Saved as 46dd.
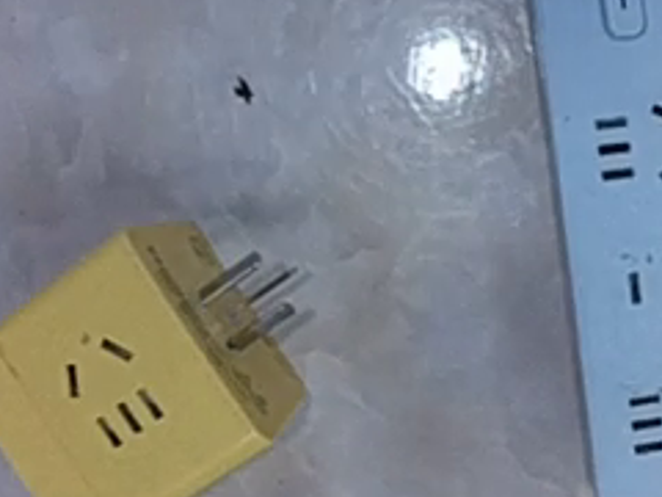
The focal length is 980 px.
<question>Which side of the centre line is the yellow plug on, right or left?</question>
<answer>left</answer>
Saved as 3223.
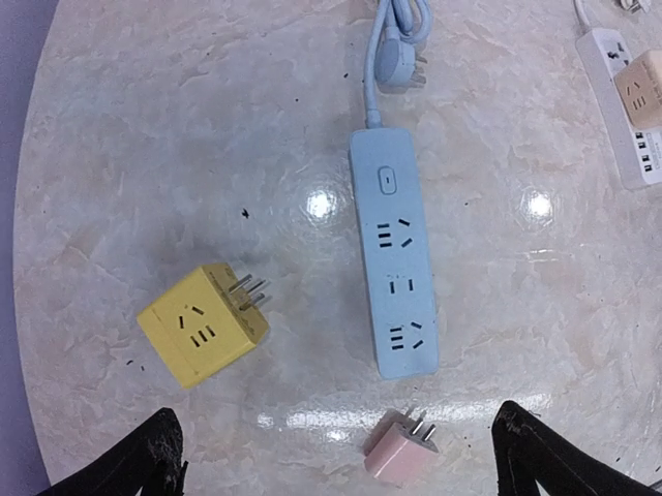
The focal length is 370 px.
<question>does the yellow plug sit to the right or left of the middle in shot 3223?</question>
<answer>left</answer>
